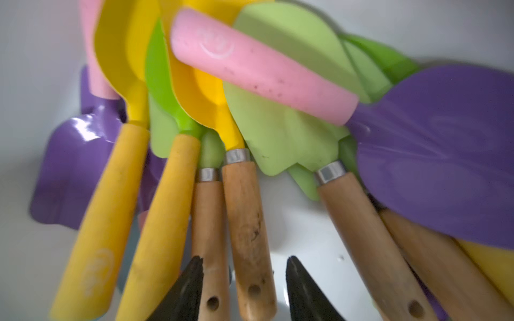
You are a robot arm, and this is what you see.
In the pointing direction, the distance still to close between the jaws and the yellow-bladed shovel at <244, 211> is 0.5 in.
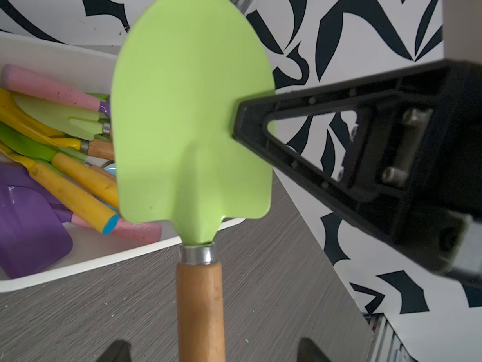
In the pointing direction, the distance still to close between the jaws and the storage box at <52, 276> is 4.3 in.
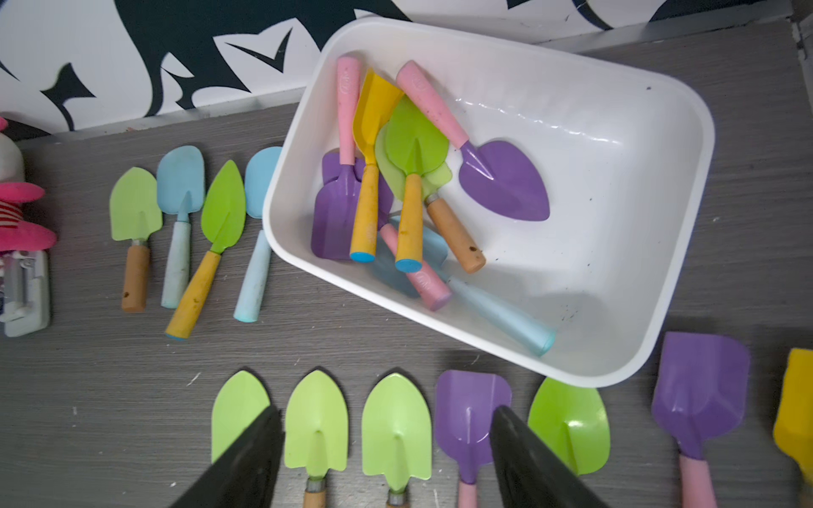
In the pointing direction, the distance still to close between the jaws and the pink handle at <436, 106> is 10.6 in.
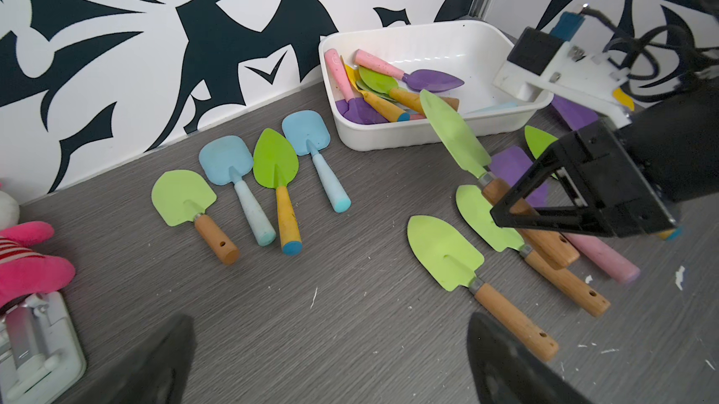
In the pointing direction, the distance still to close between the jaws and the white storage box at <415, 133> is 13.3 in.
